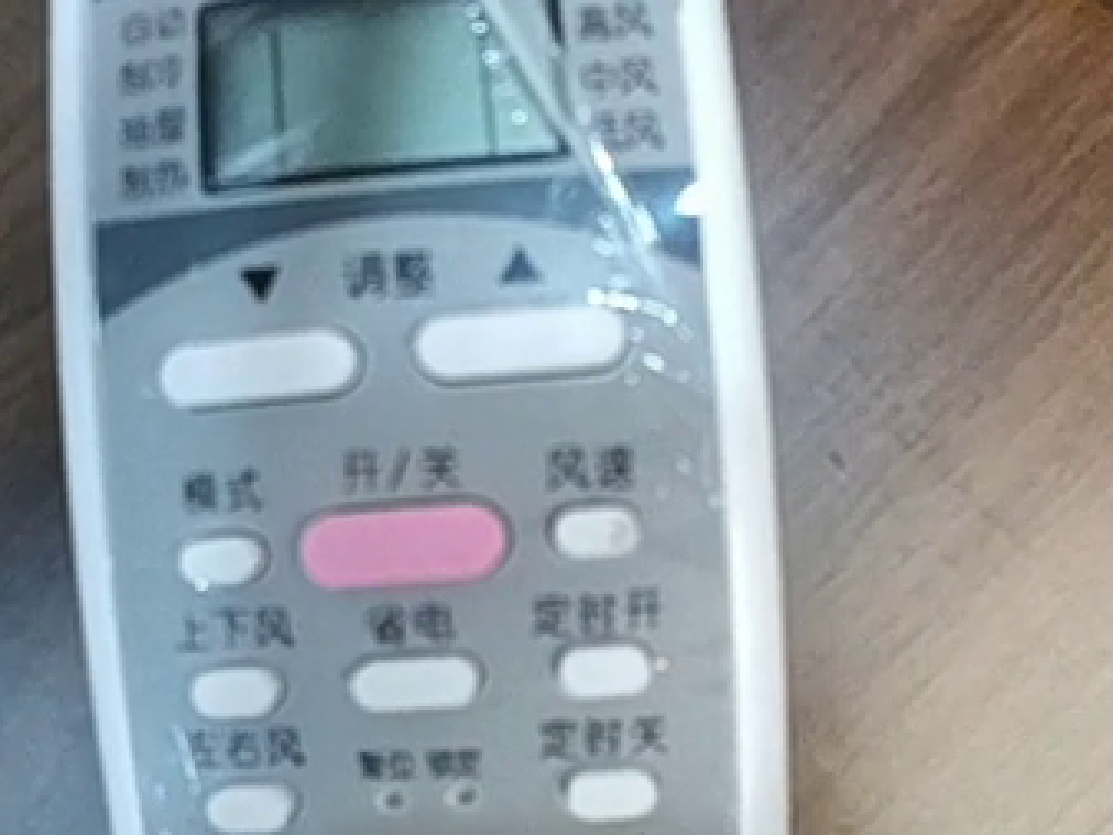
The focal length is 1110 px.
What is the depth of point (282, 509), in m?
0.08
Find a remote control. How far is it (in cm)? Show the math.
Position in the image: (414, 321)
Endpoints: (78, 542), (770, 493)
Size in pixels = sqrt((770 - 78)^2 + (542 - 493)^2) = 694 px
Physical size: about 5.2 cm
Distance from the camera = focal length * physical size / size in pixels = 1110 * 5.2 / 694 = 8.3 cm
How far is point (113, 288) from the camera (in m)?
0.08
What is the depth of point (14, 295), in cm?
9.7
